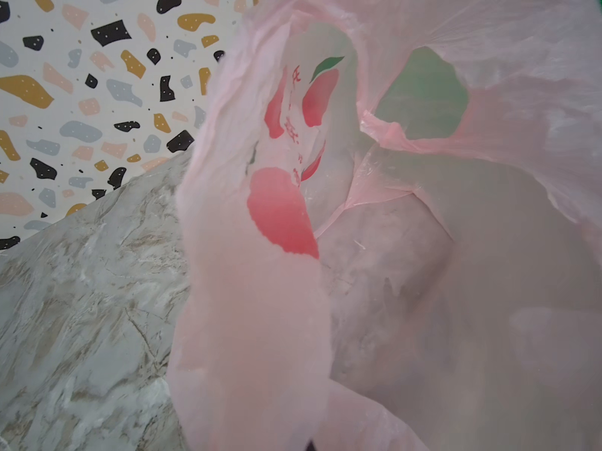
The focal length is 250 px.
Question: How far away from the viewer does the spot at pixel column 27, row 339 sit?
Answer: The depth is 11.9 inches.

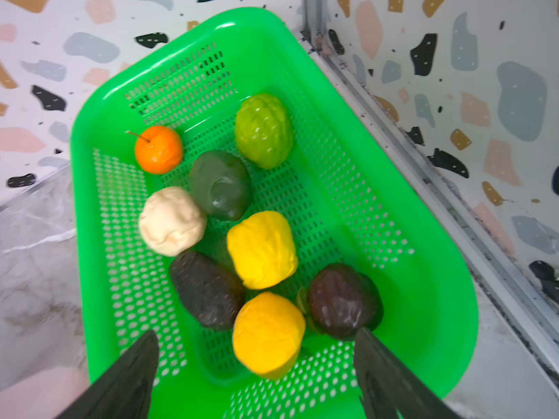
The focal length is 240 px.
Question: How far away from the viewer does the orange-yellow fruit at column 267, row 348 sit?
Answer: The depth is 7.3 inches.

